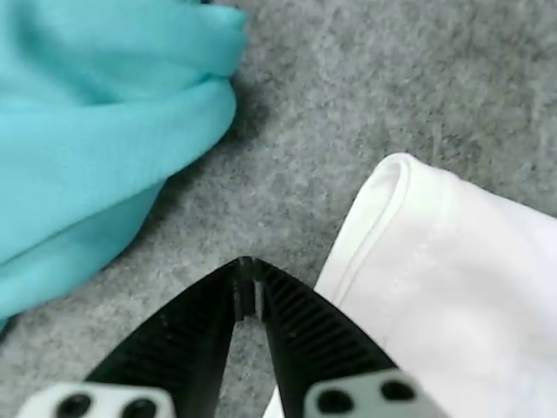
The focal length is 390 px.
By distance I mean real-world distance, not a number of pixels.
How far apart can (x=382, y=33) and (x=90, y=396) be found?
12.0 cm

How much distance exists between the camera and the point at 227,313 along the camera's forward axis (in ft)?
0.347

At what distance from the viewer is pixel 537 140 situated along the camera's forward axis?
5.02 inches

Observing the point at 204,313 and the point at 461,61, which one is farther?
the point at 461,61

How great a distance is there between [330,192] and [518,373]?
8.6 cm

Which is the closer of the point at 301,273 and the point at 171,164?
the point at 171,164

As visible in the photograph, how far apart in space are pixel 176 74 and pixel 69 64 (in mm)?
21

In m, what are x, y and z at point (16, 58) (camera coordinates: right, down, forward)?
(-0.048, -0.028, 0.075)

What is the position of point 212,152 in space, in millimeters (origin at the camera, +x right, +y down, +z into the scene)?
(-17, -15, 119)

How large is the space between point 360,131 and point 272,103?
29 mm

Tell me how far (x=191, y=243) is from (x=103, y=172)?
0.144ft

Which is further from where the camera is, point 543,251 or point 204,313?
point 543,251

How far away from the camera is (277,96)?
118 mm

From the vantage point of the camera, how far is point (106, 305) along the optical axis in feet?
0.407

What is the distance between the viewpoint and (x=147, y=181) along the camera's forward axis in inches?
3.44

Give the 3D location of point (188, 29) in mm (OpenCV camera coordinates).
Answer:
(-16, -35, 79)

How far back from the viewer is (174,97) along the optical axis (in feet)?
0.275

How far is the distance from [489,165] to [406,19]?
0.053 metres

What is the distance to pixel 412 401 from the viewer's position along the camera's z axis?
7.2cm

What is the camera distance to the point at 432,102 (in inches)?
4.92

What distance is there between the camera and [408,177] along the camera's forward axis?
111mm
